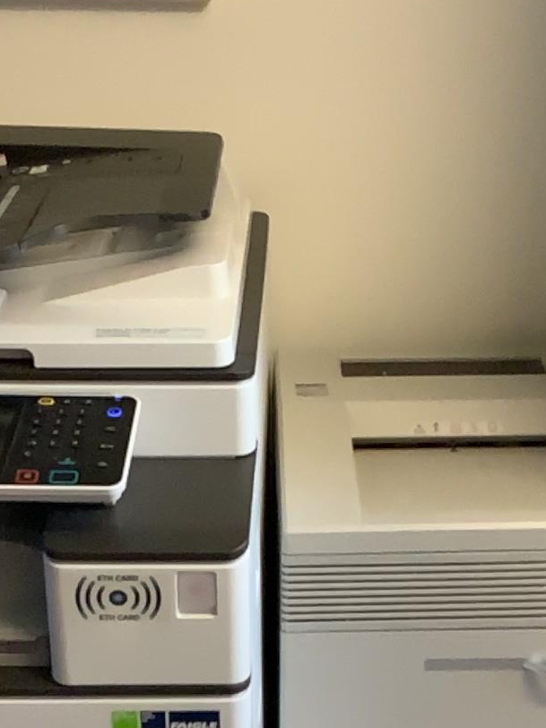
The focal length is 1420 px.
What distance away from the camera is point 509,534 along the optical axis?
1515 mm

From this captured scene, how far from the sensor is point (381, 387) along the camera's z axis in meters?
1.78

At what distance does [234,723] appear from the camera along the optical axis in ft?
4.44

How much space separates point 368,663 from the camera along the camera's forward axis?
1.58m

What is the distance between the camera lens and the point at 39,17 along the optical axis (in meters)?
1.76

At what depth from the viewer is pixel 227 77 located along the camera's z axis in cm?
181

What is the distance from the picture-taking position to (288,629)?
5.10 feet

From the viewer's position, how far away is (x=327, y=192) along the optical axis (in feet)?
6.11

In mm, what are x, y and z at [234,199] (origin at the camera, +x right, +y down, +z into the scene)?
(-50, -211, 1845)

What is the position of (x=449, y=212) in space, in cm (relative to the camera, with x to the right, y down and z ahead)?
(23, -20, 188)

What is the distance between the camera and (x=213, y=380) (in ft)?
4.61
